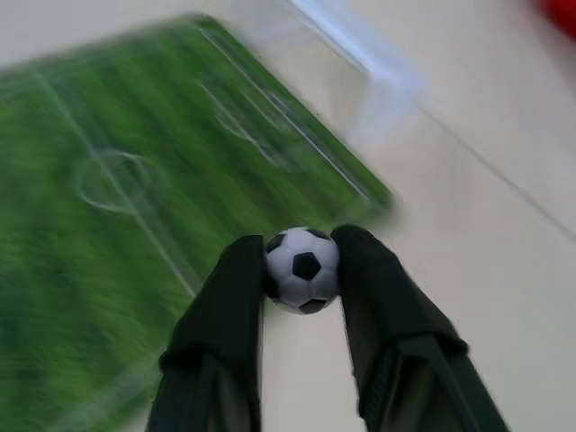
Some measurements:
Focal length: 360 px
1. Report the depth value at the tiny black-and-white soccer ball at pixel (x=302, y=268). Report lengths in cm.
About 8.3 centimeters.
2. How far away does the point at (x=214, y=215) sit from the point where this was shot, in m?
About 0.176 meters.
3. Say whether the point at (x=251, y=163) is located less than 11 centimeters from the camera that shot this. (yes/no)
No.
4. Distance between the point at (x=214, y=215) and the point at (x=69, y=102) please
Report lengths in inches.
About 4.4 inches.
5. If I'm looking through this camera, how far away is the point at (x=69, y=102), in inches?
About 7.9 inches.
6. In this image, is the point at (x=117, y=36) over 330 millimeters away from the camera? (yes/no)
No.
